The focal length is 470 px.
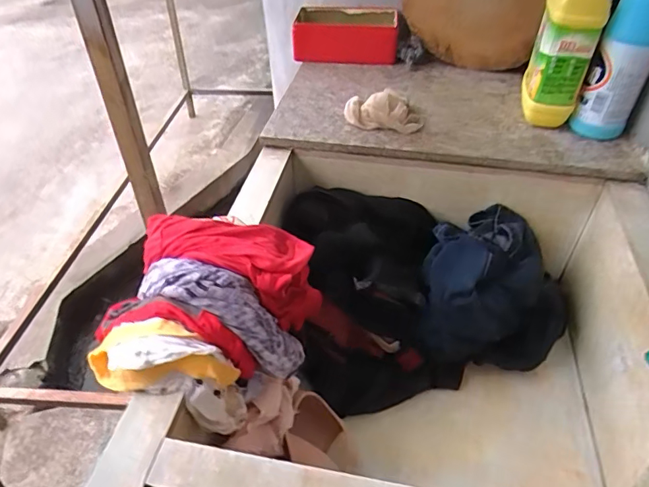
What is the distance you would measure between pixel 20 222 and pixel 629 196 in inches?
85.01

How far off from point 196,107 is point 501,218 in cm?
217.9

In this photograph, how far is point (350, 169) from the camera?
2.350 ft

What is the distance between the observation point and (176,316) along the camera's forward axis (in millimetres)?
444

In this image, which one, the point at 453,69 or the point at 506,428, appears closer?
the point at 506,428

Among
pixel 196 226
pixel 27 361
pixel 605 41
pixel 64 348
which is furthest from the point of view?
pixel 64 348

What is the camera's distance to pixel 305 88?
813mm

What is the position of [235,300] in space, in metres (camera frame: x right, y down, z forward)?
(-0.088, 0.056, 0.456)

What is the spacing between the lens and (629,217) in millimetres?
600

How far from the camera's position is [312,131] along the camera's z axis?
0.700m

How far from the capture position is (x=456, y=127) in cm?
72.4

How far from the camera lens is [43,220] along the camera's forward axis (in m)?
1.960

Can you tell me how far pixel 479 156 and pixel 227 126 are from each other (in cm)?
203.9

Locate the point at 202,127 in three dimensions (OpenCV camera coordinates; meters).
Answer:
(-0.641, -0.606, 2.437)

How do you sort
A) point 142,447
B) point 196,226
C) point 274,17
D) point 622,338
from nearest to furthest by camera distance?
point 142,447 → point 196,226 → point 622,338 → point 274,17

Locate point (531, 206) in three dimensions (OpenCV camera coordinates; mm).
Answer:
(316, -57, 709)

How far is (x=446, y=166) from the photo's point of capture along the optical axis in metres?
0.686

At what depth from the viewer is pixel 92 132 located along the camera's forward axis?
2.428m

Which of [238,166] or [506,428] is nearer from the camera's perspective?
[506,428]

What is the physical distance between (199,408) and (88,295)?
1.526 metres

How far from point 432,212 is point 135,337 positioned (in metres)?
0.487

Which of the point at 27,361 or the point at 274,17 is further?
the point at 27,361

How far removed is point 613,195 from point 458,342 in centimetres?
30.4
